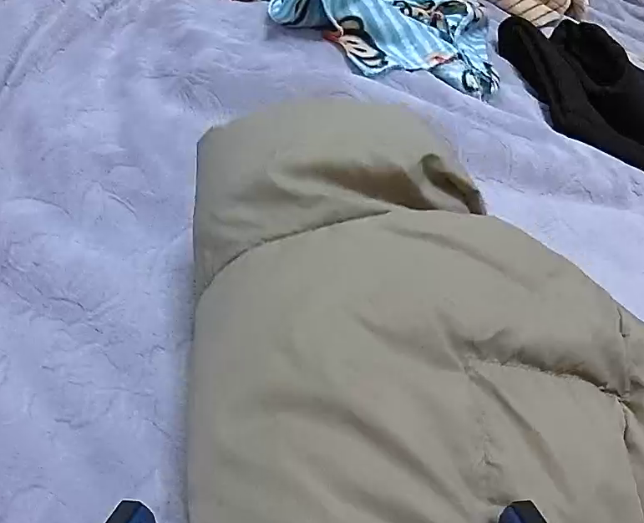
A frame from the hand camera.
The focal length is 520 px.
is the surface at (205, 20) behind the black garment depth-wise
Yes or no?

no

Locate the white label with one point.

I don't see the white label anywhere in the frame.

